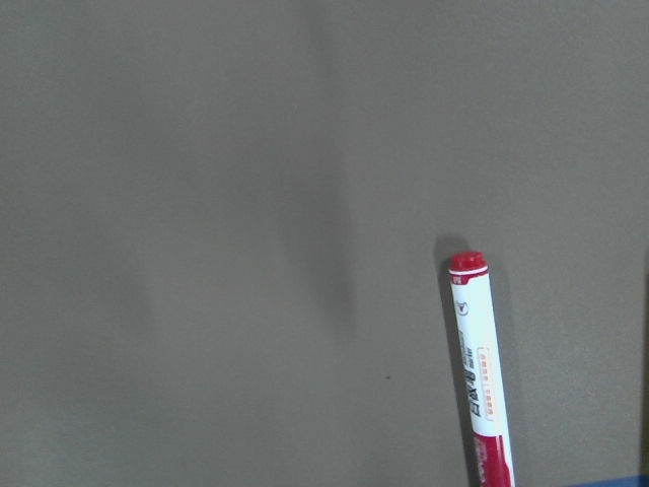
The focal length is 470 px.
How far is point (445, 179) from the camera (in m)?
0.200
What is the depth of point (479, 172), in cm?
19.9
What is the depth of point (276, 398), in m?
0.219
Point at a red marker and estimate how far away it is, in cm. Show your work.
Pixel: (470, 271)
Edges: (464, 372), (500, 367)
Size in the image = √((500 − 464)² + (372 − 367)²) = 36 px
Actual size ≈ 1.5 cm
Depth = focal length × actual size ÷ size in the image = 470 × 1.5 ÷ 36 = 19.6 cm
